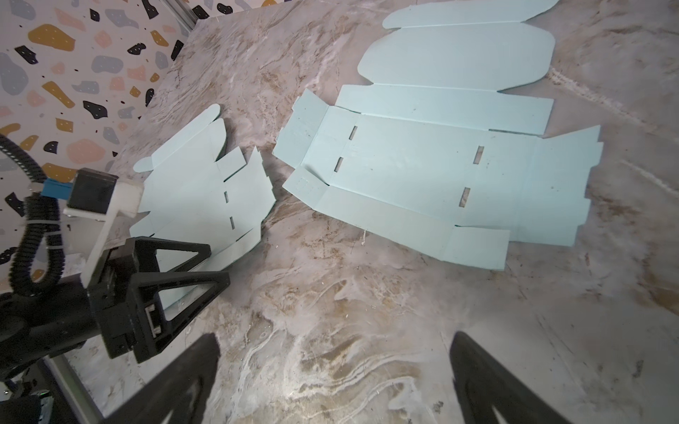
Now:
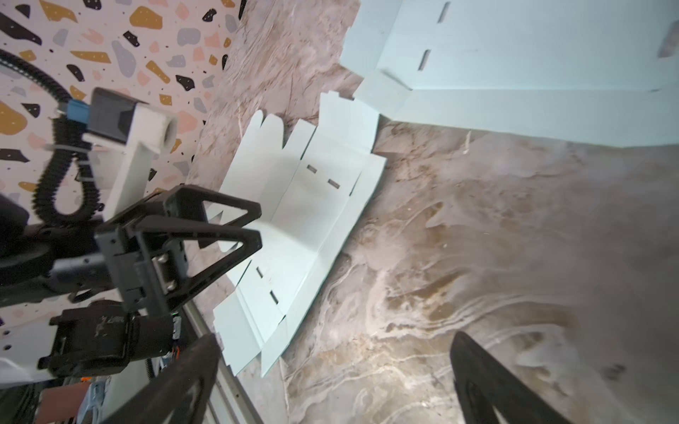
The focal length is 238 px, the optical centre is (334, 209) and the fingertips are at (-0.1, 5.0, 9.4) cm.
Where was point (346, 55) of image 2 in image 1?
[278, 148]
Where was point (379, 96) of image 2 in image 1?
[304, 189]
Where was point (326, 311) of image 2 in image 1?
[246, 377]
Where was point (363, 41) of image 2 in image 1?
[293, 138]
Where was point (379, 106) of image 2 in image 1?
[303, 197]
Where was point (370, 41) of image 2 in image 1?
[299, 140]
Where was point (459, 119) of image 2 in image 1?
[359, 220]
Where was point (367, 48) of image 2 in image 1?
[296, 145]
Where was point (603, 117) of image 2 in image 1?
[432, 238]
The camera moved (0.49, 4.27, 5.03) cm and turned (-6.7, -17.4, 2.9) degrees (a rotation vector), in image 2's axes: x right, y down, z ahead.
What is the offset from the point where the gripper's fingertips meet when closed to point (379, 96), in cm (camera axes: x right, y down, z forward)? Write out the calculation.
In image 1: (304, 189)
Lens distortion: small, but non-square pixels can throw off triangulation
Depth by eye ≈ 22.4 cm
Right of the camera ≈ 4.3 cm
Down from the camera ≈ -10.0 cm
From the fingertips = (right, down, depth) - fingertips = (4.3, -10.0, 22.4) - (-0.1, 5.0, 9.4) = (4.4, -15.0, 13.0) cm
Between the fingers? no
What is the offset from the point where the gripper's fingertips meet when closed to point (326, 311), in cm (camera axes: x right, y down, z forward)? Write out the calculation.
In image 1: (246, 377)
Lens distortion: small, but non-square pixels can throw off triangulation
Depth by eye ≈ 23.3 cm
Right of the camera ≈ -0.7 cm
Down from the camera ≈ 9.3 cm
From the fingertips = (right, down, depth) - fingertips = (-0.7, 9.3, 23.3) - (-0.1, 5.0, 9.4) = (-0.6, 4.3, 13.9) cm
Between the fingers? no
